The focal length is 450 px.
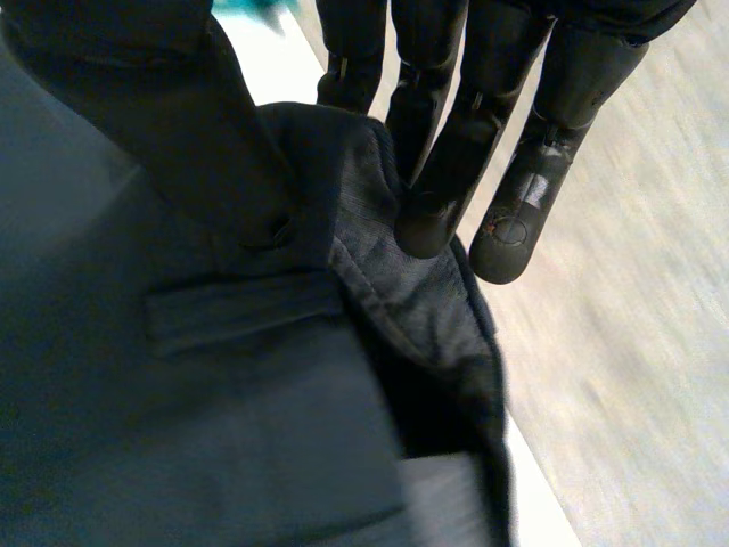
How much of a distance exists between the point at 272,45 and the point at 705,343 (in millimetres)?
657

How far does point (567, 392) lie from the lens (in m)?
0.573

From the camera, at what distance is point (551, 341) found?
58.2cm

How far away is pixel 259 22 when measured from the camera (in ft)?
2.023

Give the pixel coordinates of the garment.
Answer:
[229,433]

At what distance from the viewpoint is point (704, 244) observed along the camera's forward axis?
1.636 feet

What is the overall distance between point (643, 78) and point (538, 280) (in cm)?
27.0

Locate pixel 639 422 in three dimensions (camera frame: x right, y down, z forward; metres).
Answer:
(0.334, 0.183, 0.532)

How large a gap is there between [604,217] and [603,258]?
5.1 cm

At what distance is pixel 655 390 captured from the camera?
0.524 meters

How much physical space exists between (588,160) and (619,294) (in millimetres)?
171

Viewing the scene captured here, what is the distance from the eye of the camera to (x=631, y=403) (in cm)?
53.6

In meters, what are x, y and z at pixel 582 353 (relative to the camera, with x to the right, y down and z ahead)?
(0.280, 0.106, 0.563)

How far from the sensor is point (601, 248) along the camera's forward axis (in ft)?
1.810

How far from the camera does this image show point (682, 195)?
1.667 ft
